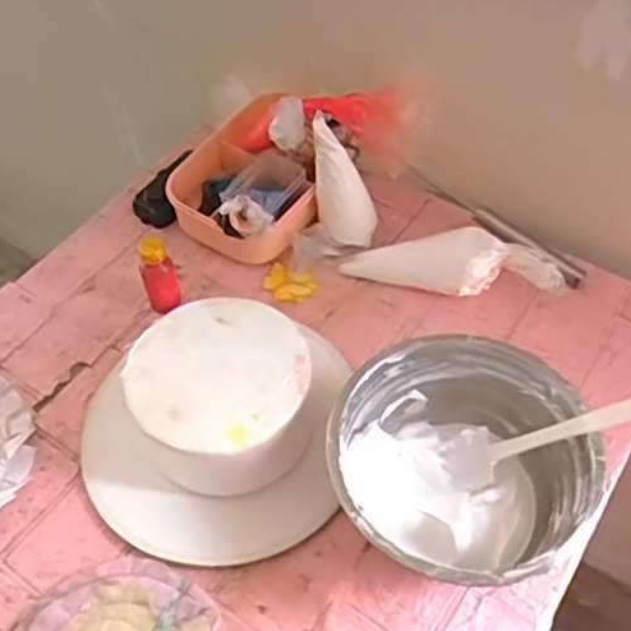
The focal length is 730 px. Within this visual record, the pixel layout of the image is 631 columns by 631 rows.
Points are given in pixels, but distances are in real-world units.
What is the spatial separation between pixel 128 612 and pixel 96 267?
36.6cm

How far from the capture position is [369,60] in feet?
2.359

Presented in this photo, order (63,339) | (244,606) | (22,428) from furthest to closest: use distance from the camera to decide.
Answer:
(63,339), (22,428), (244,606)

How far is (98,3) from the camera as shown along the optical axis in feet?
3.173

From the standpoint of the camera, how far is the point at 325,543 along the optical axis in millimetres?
585

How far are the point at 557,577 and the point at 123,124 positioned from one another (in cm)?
90.3

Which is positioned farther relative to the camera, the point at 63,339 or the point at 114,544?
the point at 63,339

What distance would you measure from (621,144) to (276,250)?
342 millimetres

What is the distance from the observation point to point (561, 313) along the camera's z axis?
28.16 inches

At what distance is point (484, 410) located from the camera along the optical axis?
62.8 centimetres

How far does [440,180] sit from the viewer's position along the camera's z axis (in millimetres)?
787

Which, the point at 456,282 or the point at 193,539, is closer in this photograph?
the point at 193,539

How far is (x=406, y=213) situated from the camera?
807 mm

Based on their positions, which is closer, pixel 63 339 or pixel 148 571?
pixel 148 571

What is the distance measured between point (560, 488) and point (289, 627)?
0.756 feet

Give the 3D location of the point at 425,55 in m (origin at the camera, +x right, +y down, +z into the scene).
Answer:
(0.105, -0.246, 0.690)

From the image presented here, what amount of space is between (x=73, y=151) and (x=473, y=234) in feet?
2.920

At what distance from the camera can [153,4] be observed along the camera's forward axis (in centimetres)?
93.3

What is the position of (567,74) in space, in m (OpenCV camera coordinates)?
(0.222, -0.212, 0.639)

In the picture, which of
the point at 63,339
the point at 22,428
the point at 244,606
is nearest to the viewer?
the point at 244,606

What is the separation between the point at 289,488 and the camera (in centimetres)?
61.3

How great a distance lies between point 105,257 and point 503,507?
481 mm

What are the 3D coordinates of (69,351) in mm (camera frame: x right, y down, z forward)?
(-237, 35, 709)
